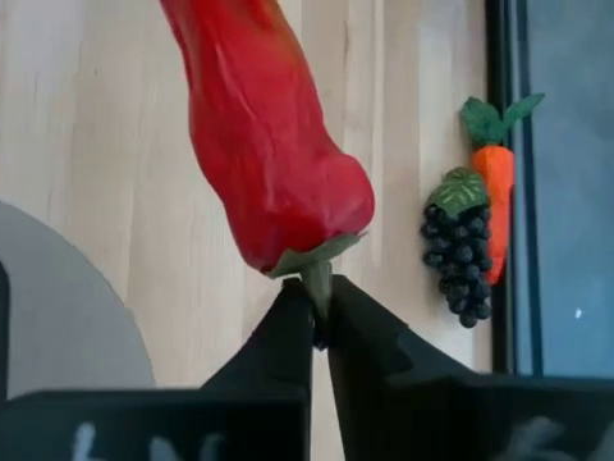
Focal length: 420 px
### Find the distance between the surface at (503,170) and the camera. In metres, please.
0.448m

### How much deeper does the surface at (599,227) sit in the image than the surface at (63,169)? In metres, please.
1.903m

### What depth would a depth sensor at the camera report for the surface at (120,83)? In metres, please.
0.312m

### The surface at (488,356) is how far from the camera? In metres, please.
0.469m

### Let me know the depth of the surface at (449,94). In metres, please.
0.476m

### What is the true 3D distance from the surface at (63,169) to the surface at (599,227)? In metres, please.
2.506m

